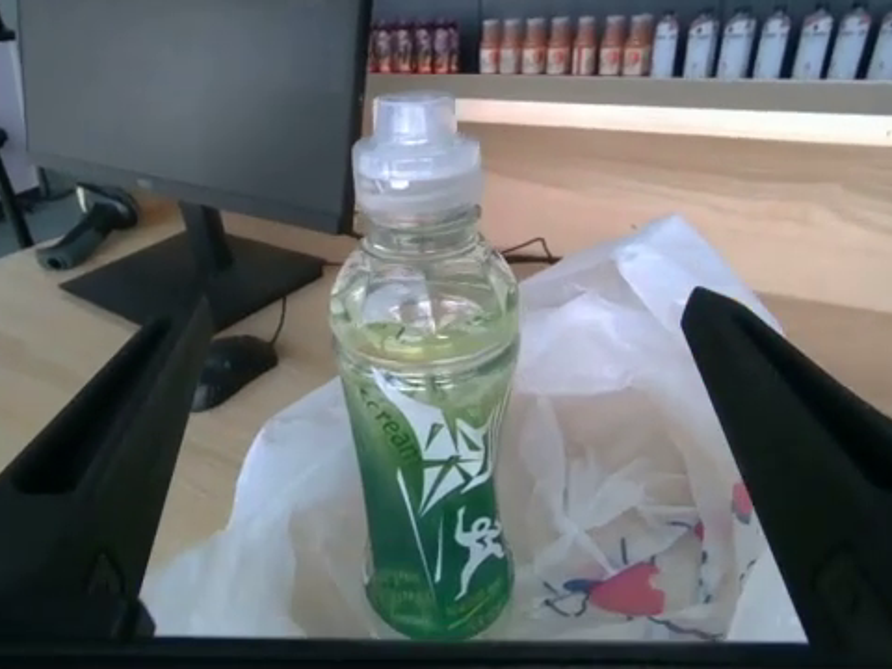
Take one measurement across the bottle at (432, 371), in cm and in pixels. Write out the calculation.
True size ≈ 5.5 cm
Opposite edges: (341, 371), (511, 371)
Size in the image = 511 - 341 = 170 px
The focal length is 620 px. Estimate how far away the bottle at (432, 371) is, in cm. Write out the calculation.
Depth = focal length · true size / size in the image = 620 · 5.5 / 170 = 20.1 cm
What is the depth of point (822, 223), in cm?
48.1
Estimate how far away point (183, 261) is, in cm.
64.9
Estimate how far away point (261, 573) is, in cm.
25.2
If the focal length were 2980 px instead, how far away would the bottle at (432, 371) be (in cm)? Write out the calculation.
Depth = focal length · true size / size in the image = 2980 · 5.5 / 170 = 96.4 cm
